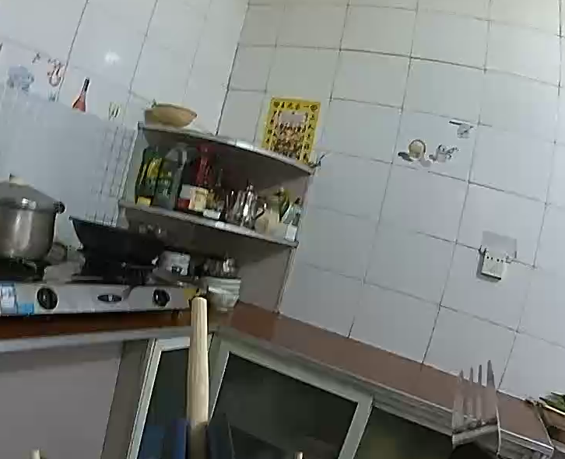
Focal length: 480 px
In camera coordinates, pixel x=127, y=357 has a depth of 1.24 metres.
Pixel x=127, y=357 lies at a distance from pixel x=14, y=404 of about 0.38 metres.
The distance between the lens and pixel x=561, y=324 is 1.61 metres.
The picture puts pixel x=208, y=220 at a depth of 1.82 metres.
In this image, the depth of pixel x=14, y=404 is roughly 0.91 metres.
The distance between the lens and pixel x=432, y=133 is 1.91 metres.
